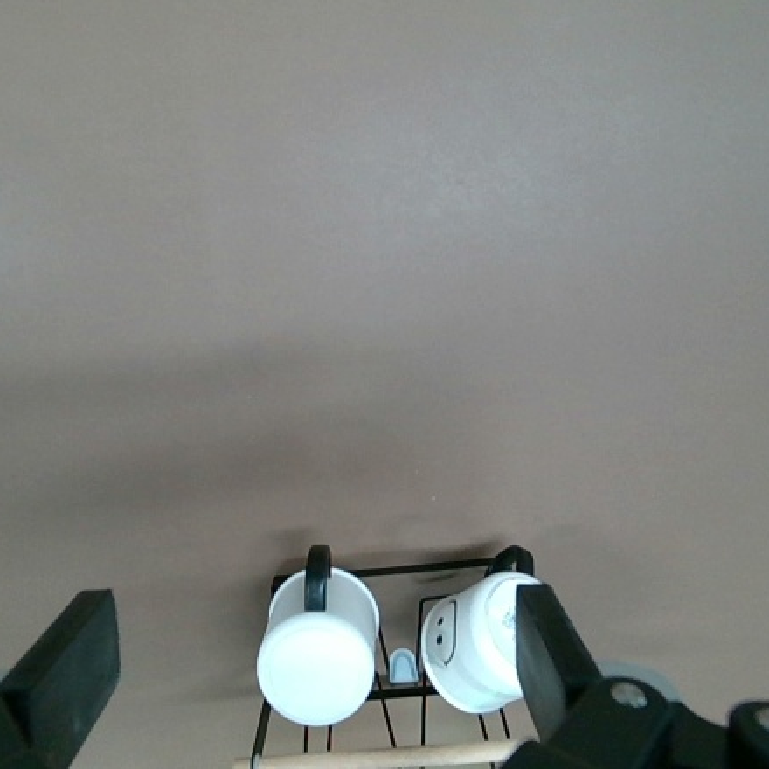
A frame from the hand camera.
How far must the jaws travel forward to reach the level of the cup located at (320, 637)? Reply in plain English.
Approx. 311 millimeters.

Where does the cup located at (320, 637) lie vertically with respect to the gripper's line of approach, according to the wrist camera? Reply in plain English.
Shift 186 millimeters down to line up.

